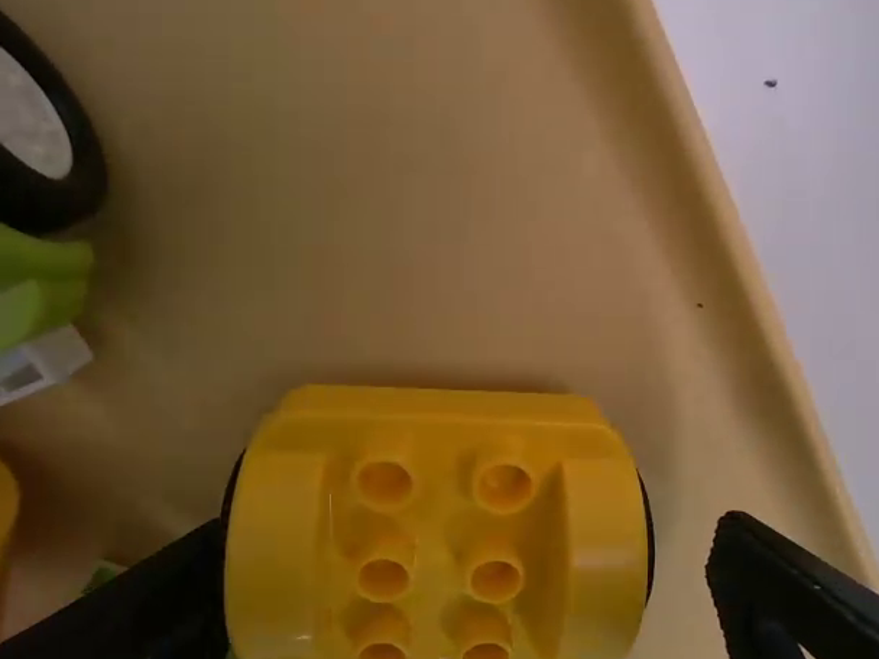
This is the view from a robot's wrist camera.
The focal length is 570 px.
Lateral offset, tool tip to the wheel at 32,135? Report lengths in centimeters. Left by 5.2 cm
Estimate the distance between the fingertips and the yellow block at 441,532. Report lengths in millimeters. 16 mm
